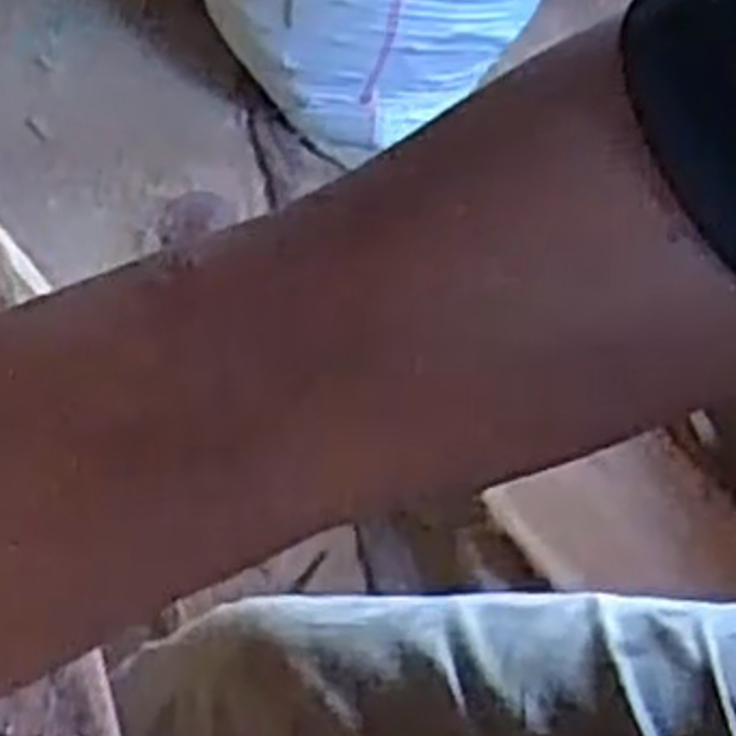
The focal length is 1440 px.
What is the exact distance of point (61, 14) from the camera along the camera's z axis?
1.735 metres

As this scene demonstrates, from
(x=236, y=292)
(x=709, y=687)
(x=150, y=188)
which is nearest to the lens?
(x=236, y=292)

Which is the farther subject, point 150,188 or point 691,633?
point 150,188

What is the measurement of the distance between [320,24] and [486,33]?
19.1cm

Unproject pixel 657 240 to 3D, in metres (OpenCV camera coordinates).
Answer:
(0.057, -0.026, 0.292)

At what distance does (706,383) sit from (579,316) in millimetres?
31

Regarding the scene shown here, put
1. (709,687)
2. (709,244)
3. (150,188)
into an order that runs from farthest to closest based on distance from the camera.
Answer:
(150,188)
(709,687)
(709,244)

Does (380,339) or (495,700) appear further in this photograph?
(495,700)

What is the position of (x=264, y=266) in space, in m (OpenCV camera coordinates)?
(-0.024, -0.024, 0.332)

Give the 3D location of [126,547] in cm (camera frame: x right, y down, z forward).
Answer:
(-5.6, 4.1, 33.3)

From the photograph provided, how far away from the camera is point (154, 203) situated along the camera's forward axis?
5.209 feet

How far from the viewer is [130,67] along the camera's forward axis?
1.724 metres

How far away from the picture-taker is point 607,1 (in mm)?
1704

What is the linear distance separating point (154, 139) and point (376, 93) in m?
0.262

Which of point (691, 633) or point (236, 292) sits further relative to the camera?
point (691, 633)

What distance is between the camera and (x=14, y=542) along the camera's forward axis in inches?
12.75

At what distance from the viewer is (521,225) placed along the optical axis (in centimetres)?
30.4

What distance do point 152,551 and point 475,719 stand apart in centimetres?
34.4

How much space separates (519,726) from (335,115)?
3.428ft

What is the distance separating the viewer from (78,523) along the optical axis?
1.071 ft

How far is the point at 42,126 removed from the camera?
173.1 cm

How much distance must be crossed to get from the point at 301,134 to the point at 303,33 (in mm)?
139

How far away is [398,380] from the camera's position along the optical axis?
12.58 inches
